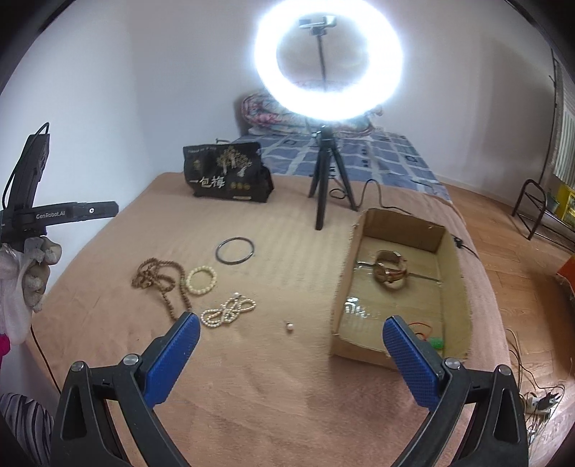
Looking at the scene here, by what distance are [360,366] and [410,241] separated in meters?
0.252

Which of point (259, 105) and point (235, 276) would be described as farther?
point (259, 105)

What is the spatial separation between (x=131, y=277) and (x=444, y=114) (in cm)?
189.7

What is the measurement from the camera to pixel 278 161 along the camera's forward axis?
75.7 cm

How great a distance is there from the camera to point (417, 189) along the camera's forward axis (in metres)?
0.592

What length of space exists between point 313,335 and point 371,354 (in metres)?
0.091

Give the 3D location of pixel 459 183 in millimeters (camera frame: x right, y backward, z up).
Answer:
(1385, -1345, 544)

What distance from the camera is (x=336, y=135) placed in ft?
3.414

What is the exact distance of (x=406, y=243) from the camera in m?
0.375

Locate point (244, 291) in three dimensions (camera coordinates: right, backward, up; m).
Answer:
(-0.066, -0.324, -0.063)

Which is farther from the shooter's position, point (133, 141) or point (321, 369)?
point (133, 141)

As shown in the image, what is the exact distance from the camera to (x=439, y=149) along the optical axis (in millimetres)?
1257

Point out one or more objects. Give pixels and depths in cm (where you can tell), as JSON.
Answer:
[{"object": "watch", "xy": [390, 271], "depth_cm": 29.9}, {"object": "green pendant", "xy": [433, 340]}, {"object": "tripod", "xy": [325, 180], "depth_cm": 41.1}, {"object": "brown necklace", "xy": [162, 280]}, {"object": "cream bracelet", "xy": [202, 280]}, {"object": "cardboard box", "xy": [343, 287]}]

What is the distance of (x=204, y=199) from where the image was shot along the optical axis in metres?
0.549

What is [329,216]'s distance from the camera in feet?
1.539

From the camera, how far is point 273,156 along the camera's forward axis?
2.570ft

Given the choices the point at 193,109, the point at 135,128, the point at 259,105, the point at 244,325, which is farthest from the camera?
the point at 259,105

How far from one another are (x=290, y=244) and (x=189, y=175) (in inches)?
13.99
